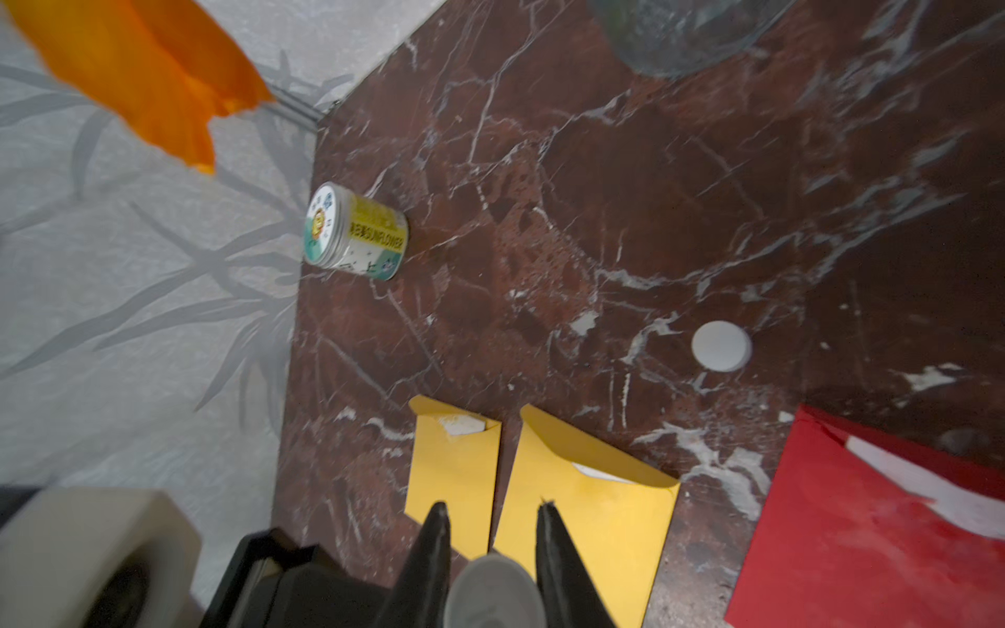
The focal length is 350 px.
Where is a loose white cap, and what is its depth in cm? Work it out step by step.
Pixel: (722, 345)
Endpoints: (721, 321), (721, 371)
Span in the image = 371 - 321 = 50 px
Physical span ≈ 2.4 cm
Depth = focal length · physical span / span in the image = 350 · 2.4 / 50 = 16.8 cm
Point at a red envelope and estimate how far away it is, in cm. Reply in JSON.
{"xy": [869, 523], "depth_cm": 14.9}
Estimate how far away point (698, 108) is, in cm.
21.9
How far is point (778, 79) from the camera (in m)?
0.194
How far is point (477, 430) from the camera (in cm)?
30.0
